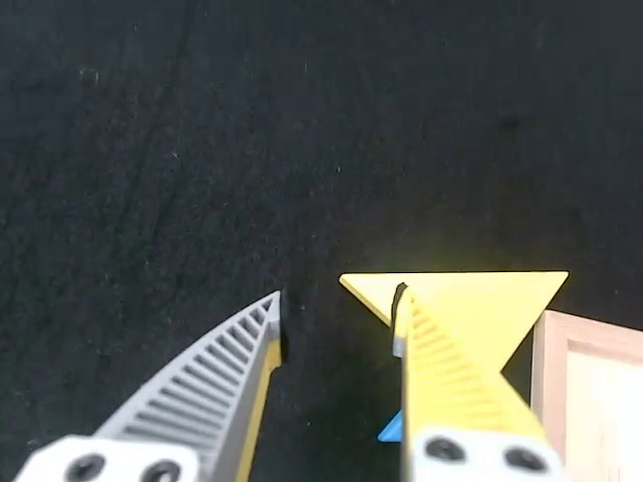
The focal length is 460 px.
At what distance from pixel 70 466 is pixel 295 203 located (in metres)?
0.127

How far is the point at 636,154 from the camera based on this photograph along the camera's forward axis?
20.9 cm

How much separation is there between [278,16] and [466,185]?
0.372 ft

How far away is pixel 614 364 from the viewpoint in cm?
17.7

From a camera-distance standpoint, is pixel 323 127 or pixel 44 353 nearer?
pixel 44 353

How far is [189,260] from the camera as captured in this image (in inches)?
6.78

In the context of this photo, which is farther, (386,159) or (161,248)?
(386,159)

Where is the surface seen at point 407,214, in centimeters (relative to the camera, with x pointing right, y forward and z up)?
(4.0, 18.7, 0.9)

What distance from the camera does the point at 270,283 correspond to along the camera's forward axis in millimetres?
173

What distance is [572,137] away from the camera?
0.680 ft

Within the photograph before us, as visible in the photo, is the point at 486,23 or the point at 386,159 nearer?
the point at 386,159

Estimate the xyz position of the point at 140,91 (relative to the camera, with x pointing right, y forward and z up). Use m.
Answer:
(-0.071, 0.190, 0.059)

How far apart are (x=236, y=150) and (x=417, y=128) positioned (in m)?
0.079

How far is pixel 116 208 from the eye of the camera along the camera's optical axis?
175 millimetres

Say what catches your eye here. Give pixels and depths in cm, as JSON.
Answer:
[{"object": "yellow triangle", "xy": [482, 295], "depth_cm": 16.5}]

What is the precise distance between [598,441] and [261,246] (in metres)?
0.145

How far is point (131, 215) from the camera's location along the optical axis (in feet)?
0.574

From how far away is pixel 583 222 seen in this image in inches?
7.70
